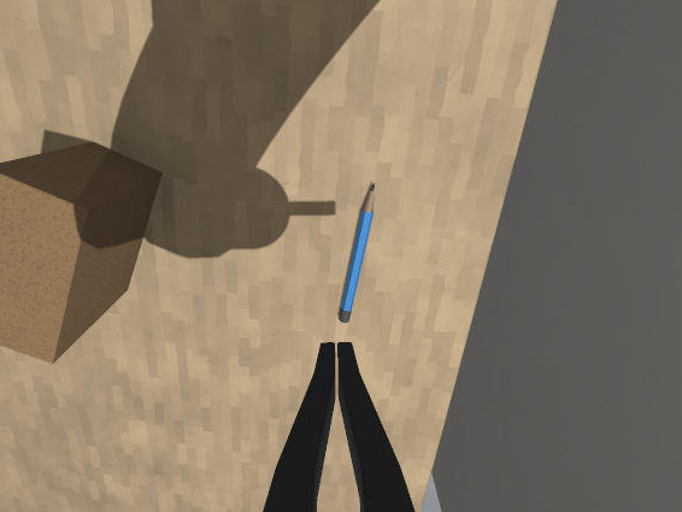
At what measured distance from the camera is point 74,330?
246mm

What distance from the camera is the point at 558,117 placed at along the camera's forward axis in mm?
581

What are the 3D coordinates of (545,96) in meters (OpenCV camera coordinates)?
(0.326, -0.256, 0.620)

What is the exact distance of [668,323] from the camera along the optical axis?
38.3cm

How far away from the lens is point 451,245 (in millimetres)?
312

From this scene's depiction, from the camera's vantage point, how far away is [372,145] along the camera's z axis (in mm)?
278

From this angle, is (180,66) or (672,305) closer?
(180,66)

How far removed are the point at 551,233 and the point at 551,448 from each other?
1.001 ft

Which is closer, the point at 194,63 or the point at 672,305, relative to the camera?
the point at 194,63

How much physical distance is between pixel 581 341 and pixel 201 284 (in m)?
0.470

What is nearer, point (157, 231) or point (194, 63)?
point (194, 63)

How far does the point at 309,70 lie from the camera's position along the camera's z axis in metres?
0.256

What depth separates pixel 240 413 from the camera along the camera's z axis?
385mm

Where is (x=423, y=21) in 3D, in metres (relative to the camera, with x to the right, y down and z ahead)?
(0.053, -0.153, 0.246)

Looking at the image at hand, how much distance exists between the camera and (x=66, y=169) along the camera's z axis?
0.220 metres

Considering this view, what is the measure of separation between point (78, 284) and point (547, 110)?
26.31 inches

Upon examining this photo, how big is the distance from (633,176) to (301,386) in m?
0.427
